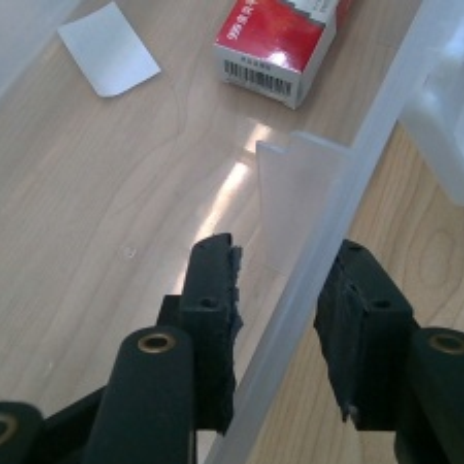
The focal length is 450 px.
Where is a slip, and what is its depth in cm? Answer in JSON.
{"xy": [108, 48], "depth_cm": 21.8}
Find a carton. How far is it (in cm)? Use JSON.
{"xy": [275, 40], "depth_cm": 18.1}
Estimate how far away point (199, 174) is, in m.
0.193
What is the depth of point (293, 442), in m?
0.157
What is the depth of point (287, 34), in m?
0.182
